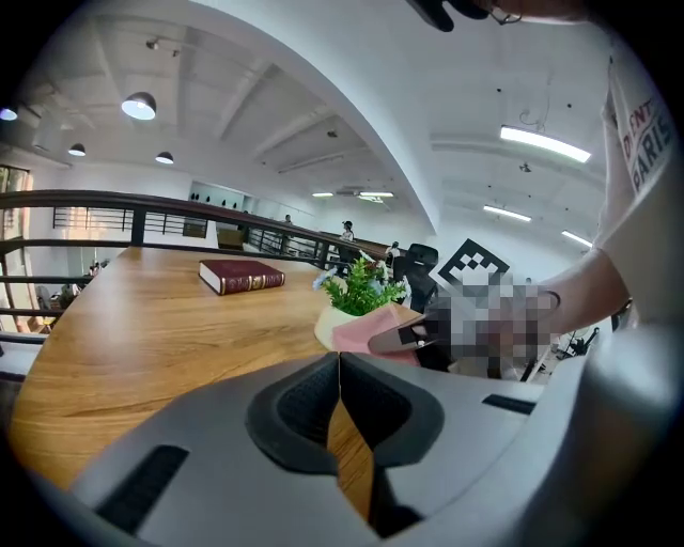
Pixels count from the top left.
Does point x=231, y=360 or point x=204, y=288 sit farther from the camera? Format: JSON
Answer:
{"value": "point x=204, y=288"}
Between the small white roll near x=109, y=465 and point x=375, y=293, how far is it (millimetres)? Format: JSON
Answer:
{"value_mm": null}
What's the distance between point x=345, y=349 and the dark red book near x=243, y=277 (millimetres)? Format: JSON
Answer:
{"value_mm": 316}
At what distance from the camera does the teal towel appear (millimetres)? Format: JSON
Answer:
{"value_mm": null}
